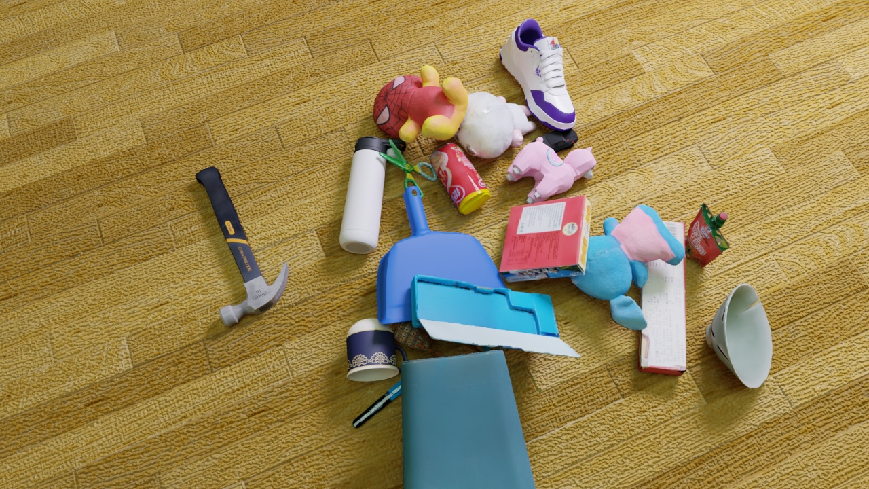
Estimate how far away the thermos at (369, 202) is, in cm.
116.3
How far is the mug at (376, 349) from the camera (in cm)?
104.6
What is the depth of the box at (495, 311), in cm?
97.7
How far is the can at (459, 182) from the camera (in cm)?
116.7
